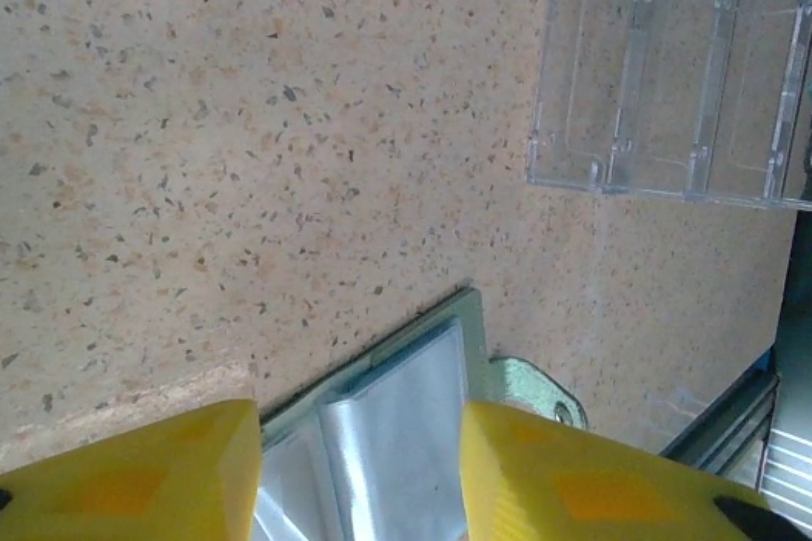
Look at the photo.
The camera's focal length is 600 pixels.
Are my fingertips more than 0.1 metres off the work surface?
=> No.
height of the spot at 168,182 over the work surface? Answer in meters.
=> 0.000 metres.
